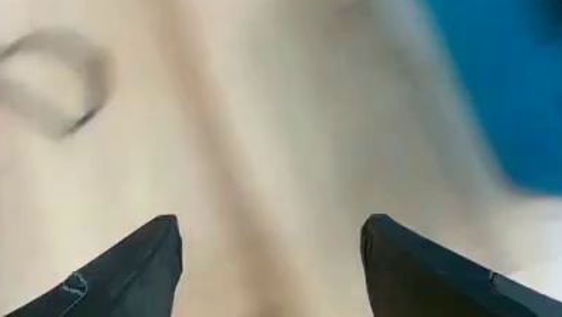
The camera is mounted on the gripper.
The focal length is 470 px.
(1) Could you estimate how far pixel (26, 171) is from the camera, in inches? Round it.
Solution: 8 in.
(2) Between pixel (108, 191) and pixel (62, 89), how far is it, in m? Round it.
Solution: 0.06 m.
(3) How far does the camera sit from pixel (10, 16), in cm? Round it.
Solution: 22 cm.
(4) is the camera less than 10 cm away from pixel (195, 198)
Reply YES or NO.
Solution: NO.
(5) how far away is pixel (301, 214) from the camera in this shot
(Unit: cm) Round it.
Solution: 21 cm.
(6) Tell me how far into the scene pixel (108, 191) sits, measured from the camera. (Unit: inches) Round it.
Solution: 8 in.
